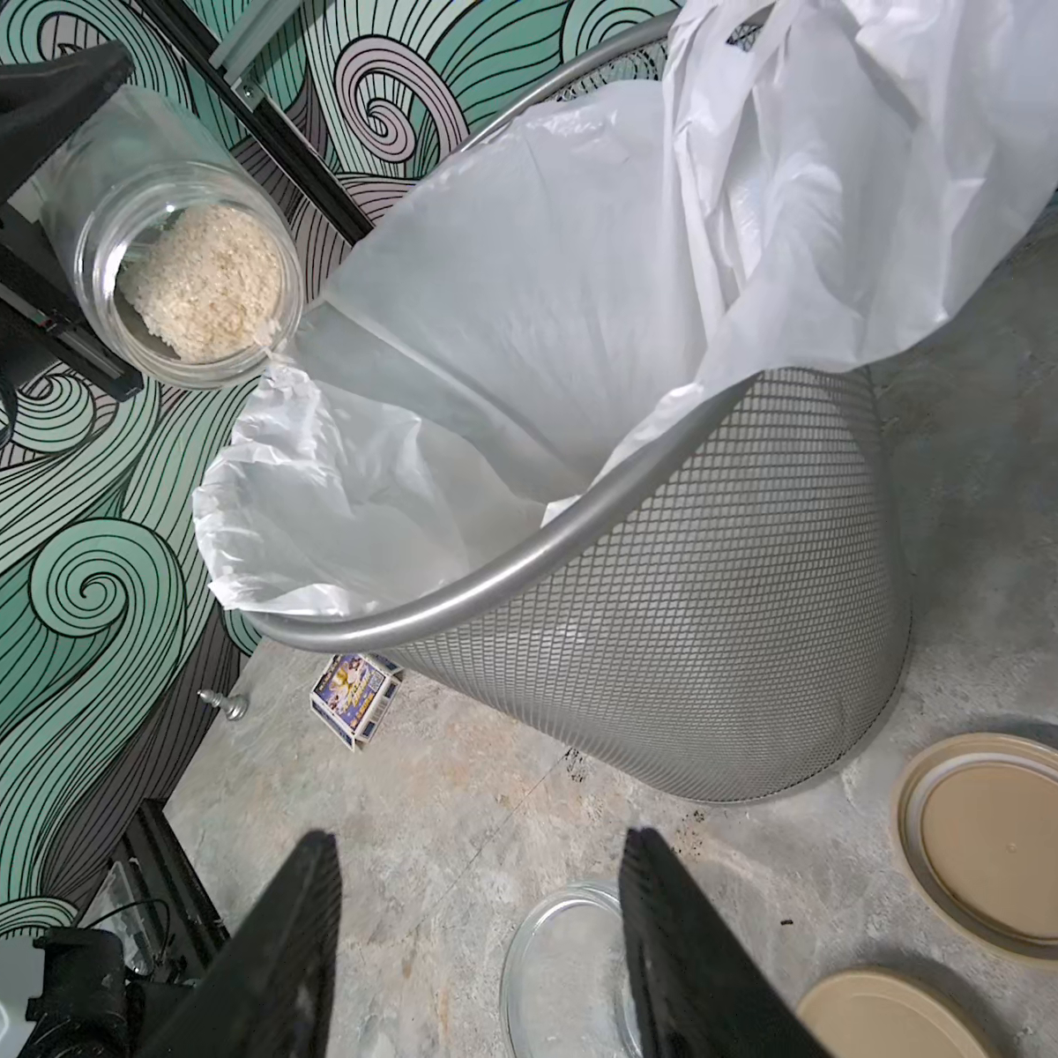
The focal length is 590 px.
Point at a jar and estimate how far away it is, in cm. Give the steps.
Position in the image: (141, 167)
Opposite edges: (90, 323), (247, 174)
Size in the image = sqrt((247 - 90)^2 + (323 - 174)^2) = 216 px
True size: about 8.3 cm
Depth = focal length * true size / size in the image = 590 * 8.3 / 216 = 22.7 cm
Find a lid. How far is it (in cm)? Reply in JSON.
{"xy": [1029, 853], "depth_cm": 25.3}
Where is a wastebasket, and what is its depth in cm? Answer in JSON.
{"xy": [688, 629], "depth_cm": 18.1}
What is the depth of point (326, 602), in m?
0.175
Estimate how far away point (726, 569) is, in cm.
16.9
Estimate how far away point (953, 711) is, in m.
0.299
